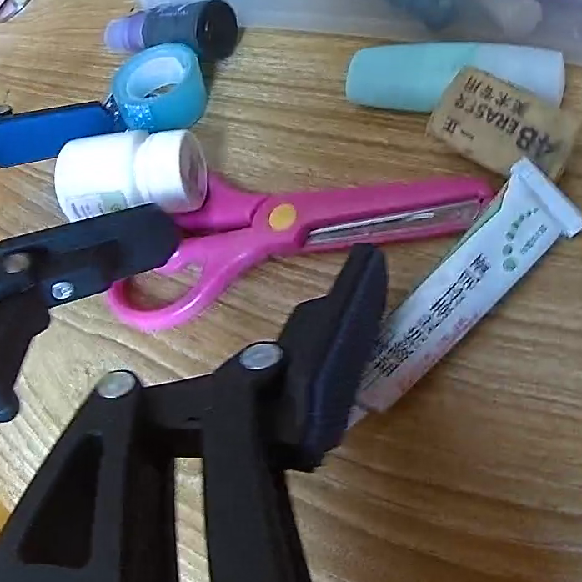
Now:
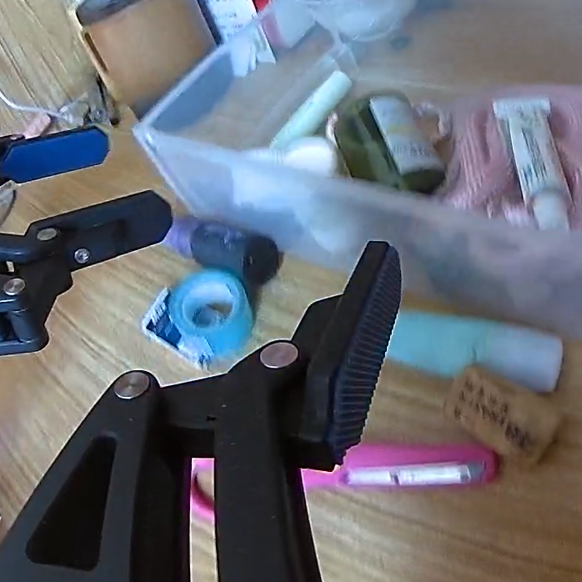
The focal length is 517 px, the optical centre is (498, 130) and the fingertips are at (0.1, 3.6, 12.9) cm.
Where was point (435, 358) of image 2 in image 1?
[416, 88]
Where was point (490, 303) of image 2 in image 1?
[477, 29]
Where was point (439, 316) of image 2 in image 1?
[420, 45]
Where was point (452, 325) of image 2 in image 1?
[435, 50]
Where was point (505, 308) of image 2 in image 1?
[494, 33]
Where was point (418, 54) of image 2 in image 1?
out of view
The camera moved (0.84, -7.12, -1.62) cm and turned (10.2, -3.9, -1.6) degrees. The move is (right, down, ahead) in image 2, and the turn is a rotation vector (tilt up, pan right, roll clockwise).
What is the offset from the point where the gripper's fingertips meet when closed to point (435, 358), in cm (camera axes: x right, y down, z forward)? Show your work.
Same point in image 1: (416, 88)
Lens distortion: too large to triangulate
Depth ≈ 17.9 cm
Right of the camera ≈ -2.3 cm
Down from the camera ≈ 8.5 cm
From the fingertips = (right, down, depth) - fingertips = (-2.3, 8.5, 17.9) - (0.1, 3.6, 12.9) = (-2.4, 4.9, 5.0) cm
Would the fingertips close on that exact spot? no
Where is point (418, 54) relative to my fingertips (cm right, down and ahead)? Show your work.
Same point in image 1: out of view, so can't triangulate
Depth ≈ 32.3 cm
Right of the camera = (x - centre x) * depth / focal length = (418 - 498) * 32.3 / 517 = -5.0 cm
Down from the camera = (y - centre y) * depth / focal length = (54 - 130) * 32.3 / 517 = -4.7 cm
From the fingertips = (right, down, depth) - fingertips = (-5.0, -4.7, 32.3) - (0.1, 3.6, 12.9) = (-5.1, -8.3, 19.4) cm
Would the fingertips close on that exact spot? no
